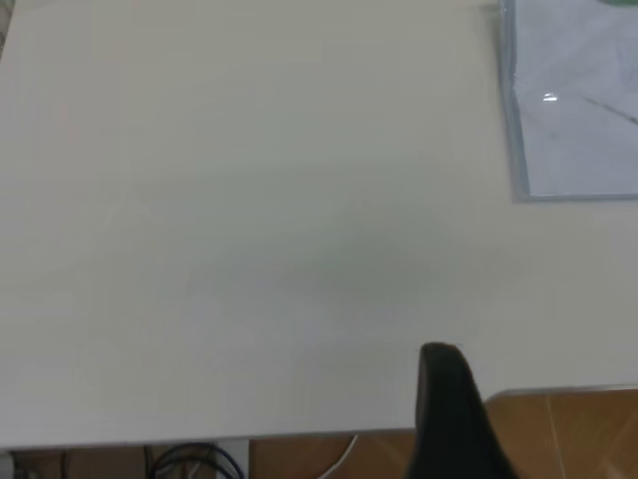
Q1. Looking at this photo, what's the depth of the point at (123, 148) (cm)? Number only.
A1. 56.0

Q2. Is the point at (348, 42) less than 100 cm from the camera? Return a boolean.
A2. true

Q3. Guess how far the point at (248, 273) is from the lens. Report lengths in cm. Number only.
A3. 50.6

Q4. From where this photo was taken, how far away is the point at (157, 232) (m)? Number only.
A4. 0.523

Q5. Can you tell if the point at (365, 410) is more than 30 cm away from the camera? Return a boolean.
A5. true

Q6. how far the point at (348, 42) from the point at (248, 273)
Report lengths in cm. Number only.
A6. 26.3

